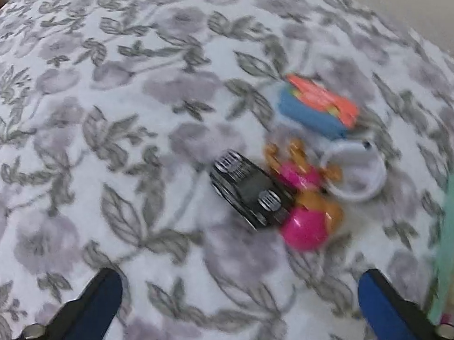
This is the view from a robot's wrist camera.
**If the photo were rotated 180 degrees, which side would the pink figure toy end up on, left or right?**
left

**To make the centring error on the pink figure toy worse, should the camera be rotated right or left?**
left

